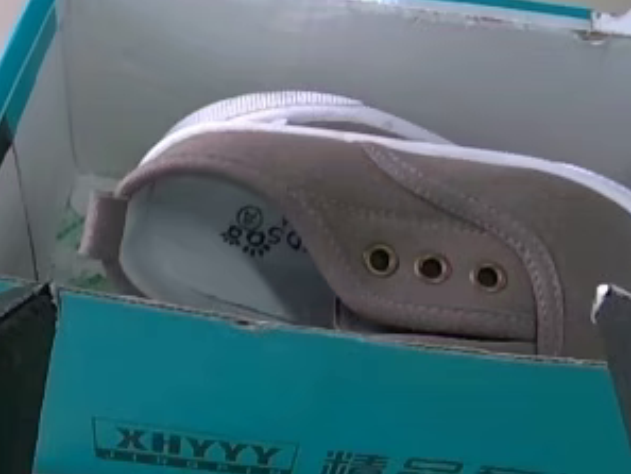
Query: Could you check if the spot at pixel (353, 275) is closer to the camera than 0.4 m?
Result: yes
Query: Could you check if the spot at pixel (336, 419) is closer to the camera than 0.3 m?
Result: yes
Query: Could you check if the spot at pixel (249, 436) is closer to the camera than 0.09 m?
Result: no
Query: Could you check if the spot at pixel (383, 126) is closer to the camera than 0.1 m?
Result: no
